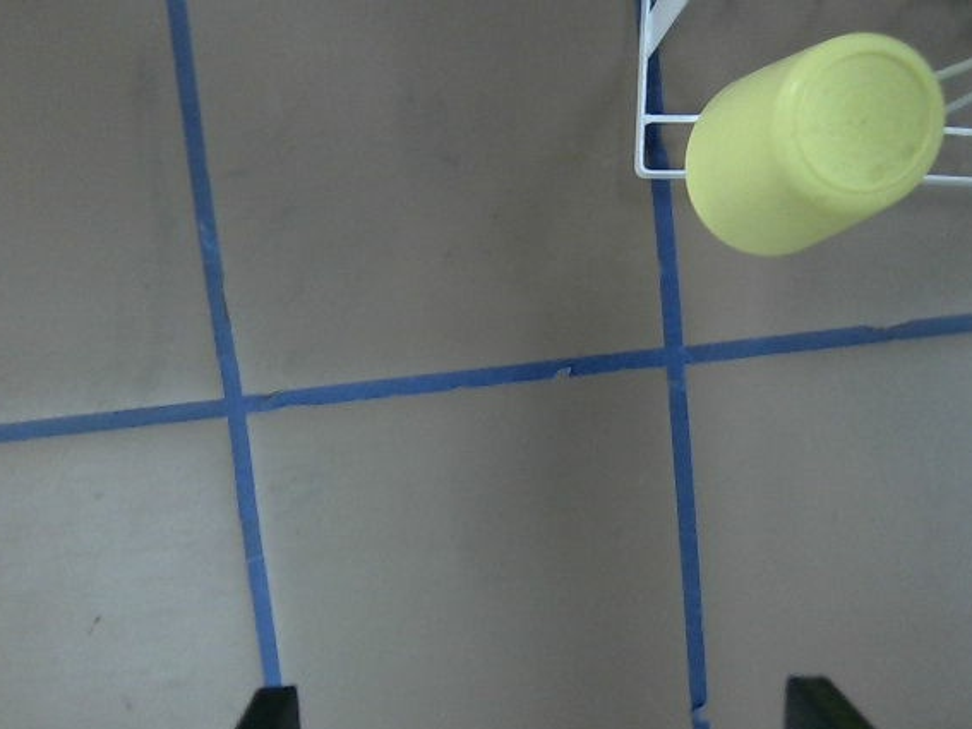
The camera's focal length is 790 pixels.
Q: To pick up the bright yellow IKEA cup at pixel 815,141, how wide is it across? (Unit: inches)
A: Probably around 2.5 in.
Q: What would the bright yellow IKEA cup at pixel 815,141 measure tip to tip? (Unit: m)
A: Approximately 0.095 m.
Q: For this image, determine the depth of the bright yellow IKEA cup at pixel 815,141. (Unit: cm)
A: Looks like 25.8 cm.
